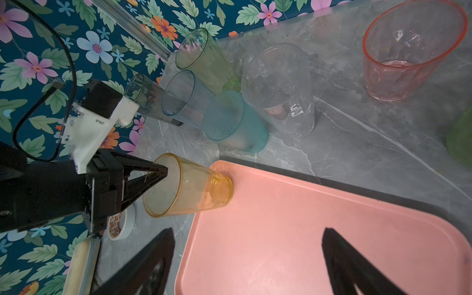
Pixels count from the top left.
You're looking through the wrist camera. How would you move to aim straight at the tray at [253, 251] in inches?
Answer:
0.6 inches to the right / 7.7 inches down
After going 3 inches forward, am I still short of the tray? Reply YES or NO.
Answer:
YES
